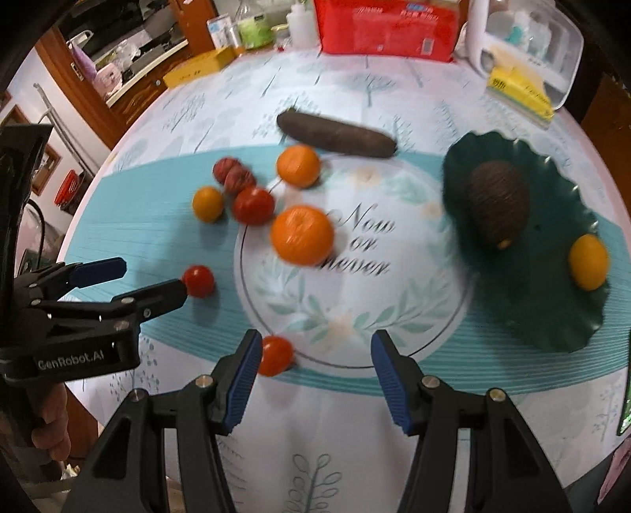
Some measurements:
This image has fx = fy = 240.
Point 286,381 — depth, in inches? 6.1 inches
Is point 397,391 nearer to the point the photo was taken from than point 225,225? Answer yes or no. yes
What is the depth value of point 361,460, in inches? 5.0 inches
